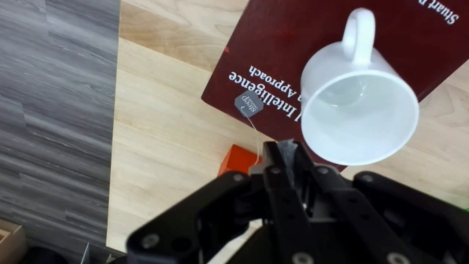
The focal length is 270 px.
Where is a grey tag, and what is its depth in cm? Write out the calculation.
Pixel: (249, 103)
Edge pixels: (241, 94), (256, 113)
Apparent size = sqrt((256 - 241)^2 + (113 - 94)^2) = 24 px
Physical size ≈ 2.7 cm
Distance = focal length * physical size / apparent size = 270 * 2.7 / 24 = 30.4 cm
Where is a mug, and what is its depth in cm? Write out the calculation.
Pixel: (361, 121)
Edge pixels: (323, 47), (382, 159)
Apparent size = sqrt((382 - 323)^2 + (159 - 47)^2) = 127 px
Physical size ≈ 10.6 cm
Distance = focal length * physical size / apparent size = 270 * 10.6 / 127 = 22.5 cm
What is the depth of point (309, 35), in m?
0.251
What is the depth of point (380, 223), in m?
0.086
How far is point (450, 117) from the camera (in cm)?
30.9
